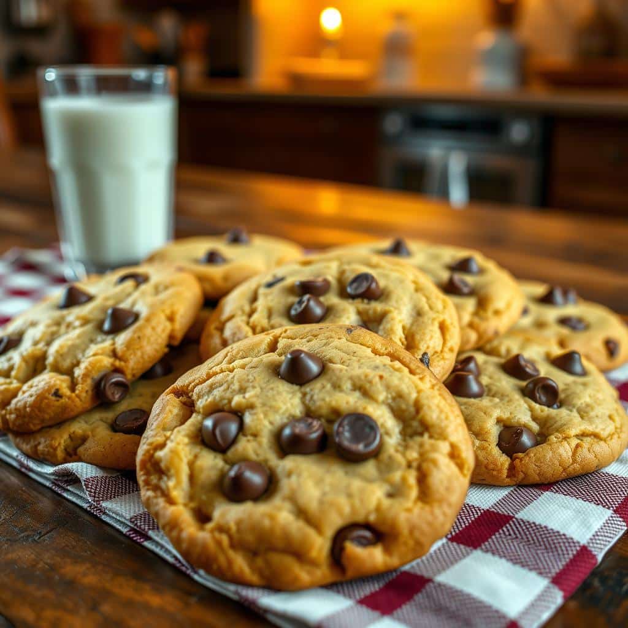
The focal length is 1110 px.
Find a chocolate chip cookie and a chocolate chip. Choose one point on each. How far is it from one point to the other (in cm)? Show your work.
Chocolate chip cookie: at (306, 458), depth ≈ 29.3 cm
Chocolate chip: at (357, 437), depth ≈ 29.2 cm
Offset in the image plane ≈ 1.4 cm
Depth offset = 29.3 - 29.2 = 0.1 cm
Straight-line distance = sqrt(offset in the image plane^2 + depth offset^2) = sqrt(1.4^2 + 0.1^2) = 1.4 cm
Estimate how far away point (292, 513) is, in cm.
28.8
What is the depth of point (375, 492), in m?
0.290
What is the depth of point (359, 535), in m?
0.288
